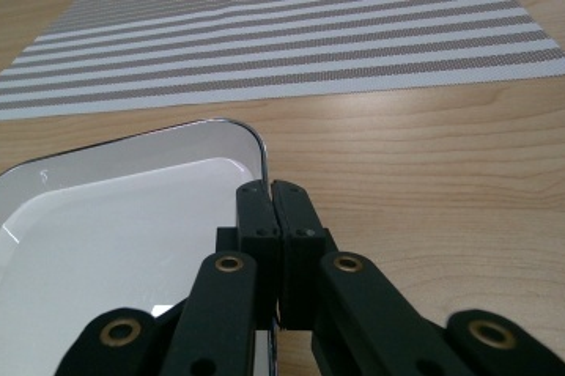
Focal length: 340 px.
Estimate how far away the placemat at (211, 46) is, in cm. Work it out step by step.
Actual span ≈ 44.5 cm
Edge pixels: (13, 62), (534, 21)
Apparent span = √((534 − 13)² + (62 − 21)²) = 523 px
Depth = focal length × actual span ÷ apparent span = 340 × 44.5 ÷ 523 = 28.9 cm
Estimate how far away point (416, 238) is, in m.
0.146
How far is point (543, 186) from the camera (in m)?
0.149
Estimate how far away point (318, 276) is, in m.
0.071
